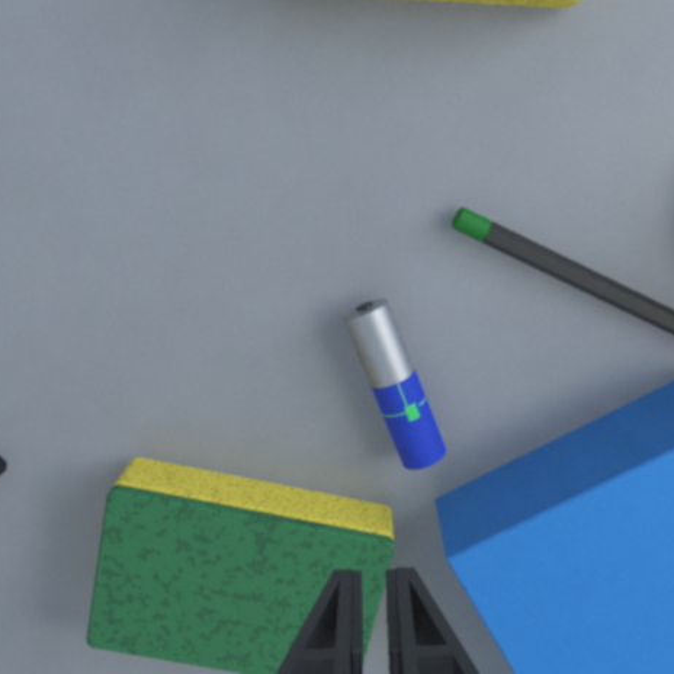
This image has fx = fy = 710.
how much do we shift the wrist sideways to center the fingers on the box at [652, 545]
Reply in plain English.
The lateral move that lines the hand up with the box at [652, 545] is 10.0 cm right.
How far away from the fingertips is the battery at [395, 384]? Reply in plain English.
From the fingertips, the distance to the battery at [395, 384] comes to 11.8 cm.
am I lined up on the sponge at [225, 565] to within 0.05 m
No.
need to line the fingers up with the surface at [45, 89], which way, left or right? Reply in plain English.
The side of the gripper that the surface at [45, 89] is on is the left.
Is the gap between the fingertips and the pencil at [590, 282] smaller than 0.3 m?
Yes.
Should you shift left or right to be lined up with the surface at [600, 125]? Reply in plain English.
To line up with the surface at [600, 125], the gripper must shift right.
